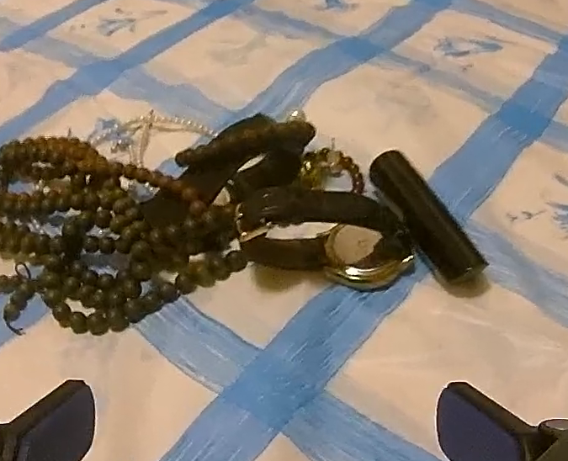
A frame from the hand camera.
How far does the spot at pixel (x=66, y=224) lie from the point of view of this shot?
It's 11.2 in away.

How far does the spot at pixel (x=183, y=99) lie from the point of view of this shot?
It's 14.3 in away.

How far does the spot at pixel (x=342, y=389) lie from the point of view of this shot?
It's 8.9 in away.

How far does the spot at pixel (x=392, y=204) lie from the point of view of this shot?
It's 11.1 in away.

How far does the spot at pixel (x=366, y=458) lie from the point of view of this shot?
It's 8.1 in away.

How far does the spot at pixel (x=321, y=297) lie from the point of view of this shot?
It's 10.1 in away.

